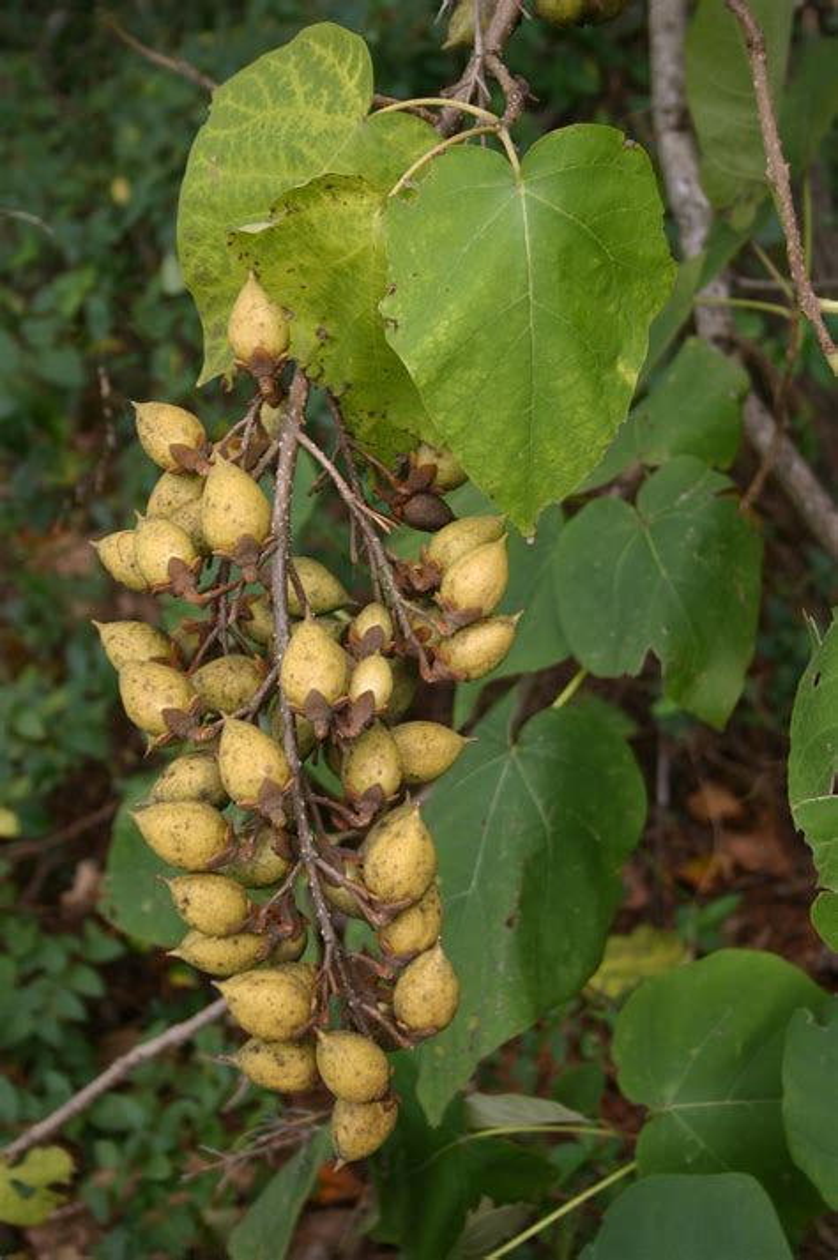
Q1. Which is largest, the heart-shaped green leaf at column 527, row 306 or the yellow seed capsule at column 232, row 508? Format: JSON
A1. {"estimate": "heart-shaped green leaf"}

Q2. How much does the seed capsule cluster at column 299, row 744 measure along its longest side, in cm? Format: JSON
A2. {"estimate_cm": 32.2}

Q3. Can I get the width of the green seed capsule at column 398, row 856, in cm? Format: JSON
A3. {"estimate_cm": 2.7}

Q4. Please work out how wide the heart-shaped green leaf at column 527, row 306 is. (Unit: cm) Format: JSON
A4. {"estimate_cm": 10.1}

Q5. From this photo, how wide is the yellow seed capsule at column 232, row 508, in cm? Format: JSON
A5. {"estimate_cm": 2.4}

